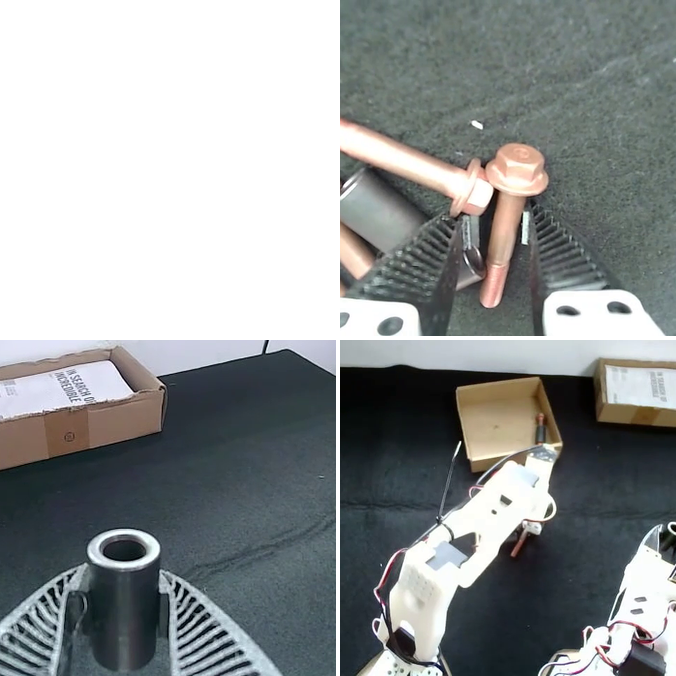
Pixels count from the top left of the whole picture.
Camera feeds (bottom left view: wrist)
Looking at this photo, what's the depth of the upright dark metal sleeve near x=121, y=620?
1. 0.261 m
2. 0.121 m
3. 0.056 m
2
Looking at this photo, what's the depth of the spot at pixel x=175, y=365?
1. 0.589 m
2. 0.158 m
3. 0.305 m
1
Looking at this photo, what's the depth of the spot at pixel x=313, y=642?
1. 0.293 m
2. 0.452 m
1
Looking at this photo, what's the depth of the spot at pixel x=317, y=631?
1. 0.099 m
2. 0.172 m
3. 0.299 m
3
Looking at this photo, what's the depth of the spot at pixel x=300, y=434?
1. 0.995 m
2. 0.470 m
2
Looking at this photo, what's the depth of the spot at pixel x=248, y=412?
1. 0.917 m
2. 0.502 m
2
